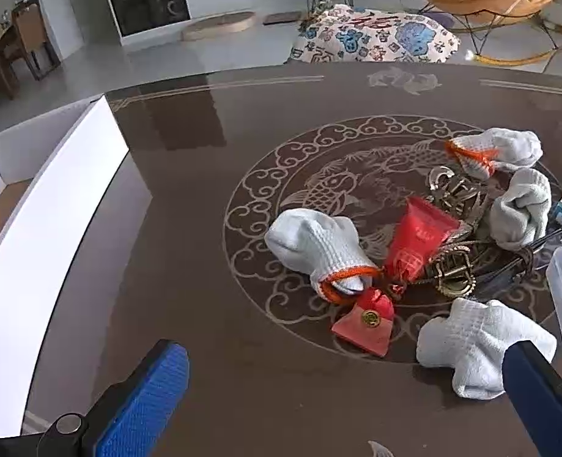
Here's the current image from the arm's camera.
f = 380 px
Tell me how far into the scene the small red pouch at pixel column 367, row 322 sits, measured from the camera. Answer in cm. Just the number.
25.4
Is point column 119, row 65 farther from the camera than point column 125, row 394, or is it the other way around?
point column 119, row 65
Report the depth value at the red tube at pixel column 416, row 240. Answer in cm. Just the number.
25.4
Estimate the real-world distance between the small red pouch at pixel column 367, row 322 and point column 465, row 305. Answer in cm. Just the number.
7.0
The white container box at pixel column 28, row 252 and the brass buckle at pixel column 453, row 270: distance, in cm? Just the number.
38.7
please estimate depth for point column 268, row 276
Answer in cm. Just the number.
32.4
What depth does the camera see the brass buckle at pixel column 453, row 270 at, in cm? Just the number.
24.7
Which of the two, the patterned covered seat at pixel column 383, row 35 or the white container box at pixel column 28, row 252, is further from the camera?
patterned covered seat
